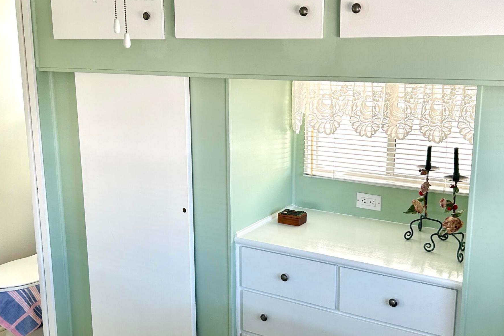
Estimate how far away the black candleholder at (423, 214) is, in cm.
247.3
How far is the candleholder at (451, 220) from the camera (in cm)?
228.3
